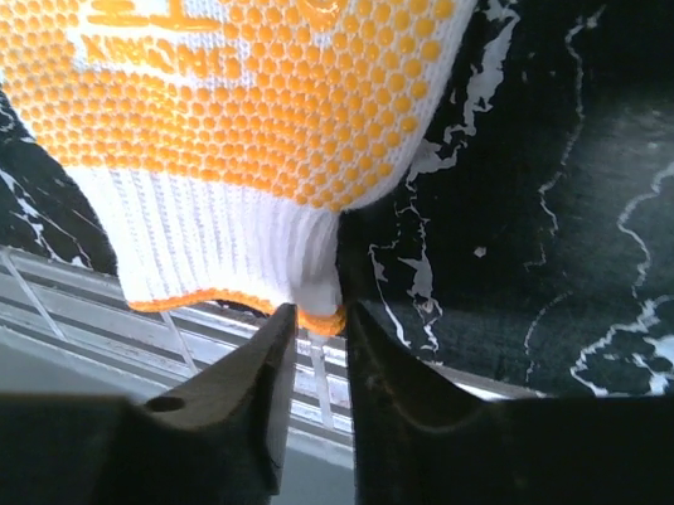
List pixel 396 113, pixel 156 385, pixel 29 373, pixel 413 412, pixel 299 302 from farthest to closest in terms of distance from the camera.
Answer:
pixel 29 373 → pixel 156 385 → pixel 299 302 → pixel 396 113 → pixel 413 412

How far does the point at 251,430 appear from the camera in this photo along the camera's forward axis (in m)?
0.09

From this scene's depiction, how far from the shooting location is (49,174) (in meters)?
0.17

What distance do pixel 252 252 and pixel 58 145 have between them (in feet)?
0.20

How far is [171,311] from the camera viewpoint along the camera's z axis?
20.6cm

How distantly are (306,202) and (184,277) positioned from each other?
0.06 metres

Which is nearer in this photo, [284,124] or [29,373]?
[284,124]

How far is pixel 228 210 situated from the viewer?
0.434 feet

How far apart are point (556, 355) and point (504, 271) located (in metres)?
0.03

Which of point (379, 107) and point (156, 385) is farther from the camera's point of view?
point (156, 385)

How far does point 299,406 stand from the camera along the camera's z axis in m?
0.22

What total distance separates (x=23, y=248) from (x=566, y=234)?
8.72 inches

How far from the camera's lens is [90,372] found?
0.29 meters

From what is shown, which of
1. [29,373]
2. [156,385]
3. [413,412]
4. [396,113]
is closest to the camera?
[413,412]

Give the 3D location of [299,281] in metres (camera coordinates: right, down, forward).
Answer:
(-0.011, 0.008, 0.140)

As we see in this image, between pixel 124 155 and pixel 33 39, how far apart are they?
35mm

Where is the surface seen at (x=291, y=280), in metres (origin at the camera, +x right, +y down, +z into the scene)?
(-0.013, 0.008, 0.140)

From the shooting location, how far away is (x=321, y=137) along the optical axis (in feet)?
0.36

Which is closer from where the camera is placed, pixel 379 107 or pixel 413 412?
pixel 413 412

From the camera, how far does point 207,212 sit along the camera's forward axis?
135 mm

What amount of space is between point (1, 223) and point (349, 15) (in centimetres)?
19.3

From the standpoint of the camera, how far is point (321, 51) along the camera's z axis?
0.10m

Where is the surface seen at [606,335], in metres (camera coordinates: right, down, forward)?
(0.071, 0.022, 0.130)
